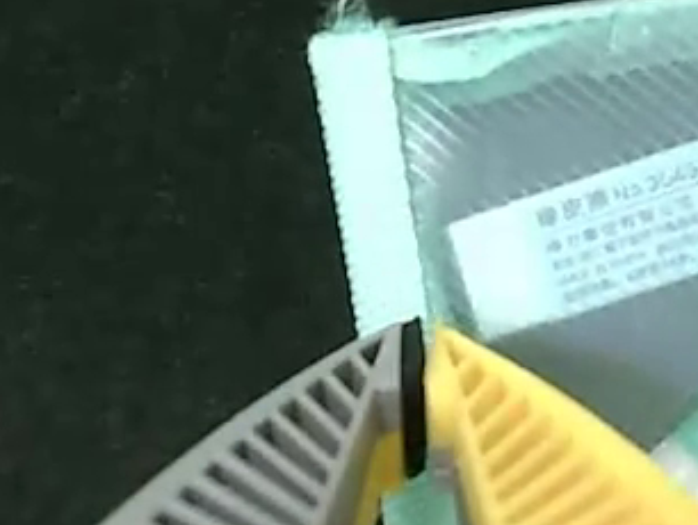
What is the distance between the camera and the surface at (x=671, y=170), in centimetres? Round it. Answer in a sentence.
In camera coordinates, the surface at (x=671, y=170) has a depth of 15 cm.
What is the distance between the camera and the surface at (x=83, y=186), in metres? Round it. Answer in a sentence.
Along the camera's viewing axis, the surface at (x=83, y=186) is 0.17 m out.
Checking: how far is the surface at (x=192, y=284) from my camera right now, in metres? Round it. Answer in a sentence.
In camera coordinates, the surface at (x=192, y=284) has a depth of 0.16 m.
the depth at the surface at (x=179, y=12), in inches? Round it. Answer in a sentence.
The surface at (x=179, y=12) is at a depth of 7 in.
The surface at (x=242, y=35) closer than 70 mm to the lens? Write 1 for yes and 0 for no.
0
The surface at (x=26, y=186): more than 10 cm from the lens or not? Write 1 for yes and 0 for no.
1
